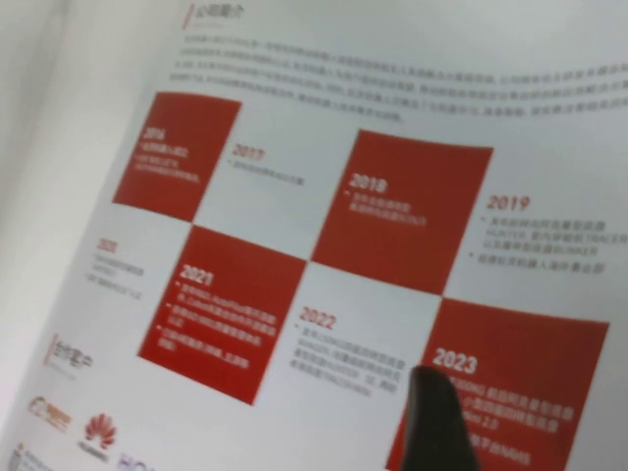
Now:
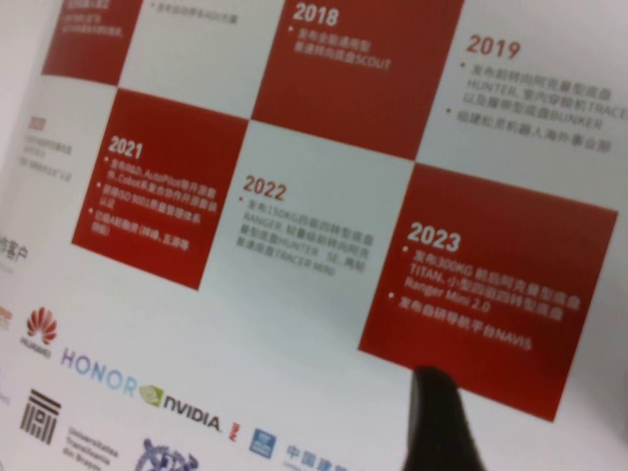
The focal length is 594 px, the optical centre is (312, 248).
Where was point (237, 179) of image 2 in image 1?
[295, 309]
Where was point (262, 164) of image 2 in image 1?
[317, 297]
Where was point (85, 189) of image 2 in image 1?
[155, 308]
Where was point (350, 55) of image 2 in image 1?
[394, 214]
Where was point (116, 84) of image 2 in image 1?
[190, 221]
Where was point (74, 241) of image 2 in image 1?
[140, 354]
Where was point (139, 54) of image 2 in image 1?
[210, 196]
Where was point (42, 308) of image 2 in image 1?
[102, 414]
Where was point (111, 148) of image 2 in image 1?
[182, 274]
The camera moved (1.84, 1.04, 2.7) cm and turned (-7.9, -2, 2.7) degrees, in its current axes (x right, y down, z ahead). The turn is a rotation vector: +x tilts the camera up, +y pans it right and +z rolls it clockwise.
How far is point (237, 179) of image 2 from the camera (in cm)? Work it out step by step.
In image 1: (295, 309)
Lens distortion: small
Corrected for the turn = (295, 309) rotated by (7.9, 2, -2.7) degrees = (317, 227)
Shift in x = 317 - 237 = 80 px
Pixels from centre = 317 - 312 = 5 px
Depth = (focal length × move right - pixels from centre × move ahead) / shift = (594 × 1.84 - 5 × 2.7) / 80 = (1092.96 - 13.5) / 80 = 1079.46 / 80 = 13.5 cm
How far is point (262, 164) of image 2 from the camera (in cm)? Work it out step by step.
In image 1: (317, 297)
Lens distortion: small
Corrected for the turn = (317, 297) rotated by (7.9, 2, -2.7) degrees = (338, 214)
Shift in x = 338 - 262 = 76 px
Pixels from centre = 338 - 312 = 26 px
Depth = (focal length × move right - pixels from centre × move ahead) / shift = (594 × 1.84 - 26 × 2.7) / 76 = (1092.96 - 70.2) / 76 = 1022.76 / 76 = 13.5 cm
